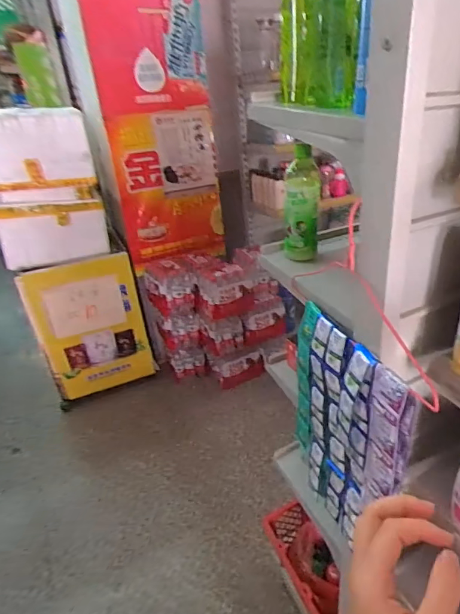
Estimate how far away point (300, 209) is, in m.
0.769
